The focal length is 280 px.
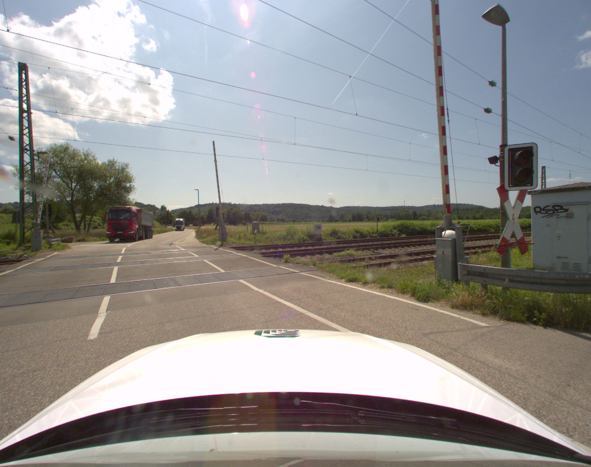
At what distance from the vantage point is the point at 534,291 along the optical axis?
5089 mm

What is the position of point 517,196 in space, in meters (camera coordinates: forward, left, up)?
(5.42, -4.04, 0.68)

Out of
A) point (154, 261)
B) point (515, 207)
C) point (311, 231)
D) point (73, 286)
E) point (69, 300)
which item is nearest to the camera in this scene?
point (515, 207)

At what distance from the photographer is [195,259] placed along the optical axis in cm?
1185

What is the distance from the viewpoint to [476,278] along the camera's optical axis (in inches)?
204

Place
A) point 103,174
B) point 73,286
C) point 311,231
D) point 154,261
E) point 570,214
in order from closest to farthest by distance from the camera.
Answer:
point 73,286, point 570,214, point 154,261, point 311,231, point 103,174

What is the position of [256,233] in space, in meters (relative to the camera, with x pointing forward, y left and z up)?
(23.37, 3.47, -0.02)

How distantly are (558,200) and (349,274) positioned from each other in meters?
6.33

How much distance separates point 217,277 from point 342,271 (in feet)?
12.5

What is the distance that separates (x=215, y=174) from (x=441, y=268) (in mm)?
17472

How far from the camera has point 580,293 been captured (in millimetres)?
5312

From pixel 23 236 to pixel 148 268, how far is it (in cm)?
1284

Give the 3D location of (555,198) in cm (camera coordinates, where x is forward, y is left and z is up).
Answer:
(854, -737, 101)

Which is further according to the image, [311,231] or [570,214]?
[311,231]

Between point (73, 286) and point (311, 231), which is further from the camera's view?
point (311, 231)

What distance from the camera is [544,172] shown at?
51.1 m

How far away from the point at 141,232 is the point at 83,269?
69.9ft

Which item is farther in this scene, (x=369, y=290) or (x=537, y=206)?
(x=537, y=206)

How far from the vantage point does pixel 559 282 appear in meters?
4.52

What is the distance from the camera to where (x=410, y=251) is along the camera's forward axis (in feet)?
52.0

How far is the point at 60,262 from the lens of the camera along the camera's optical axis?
1141 cm

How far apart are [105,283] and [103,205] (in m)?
34.2

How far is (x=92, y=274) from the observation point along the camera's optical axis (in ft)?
28.3
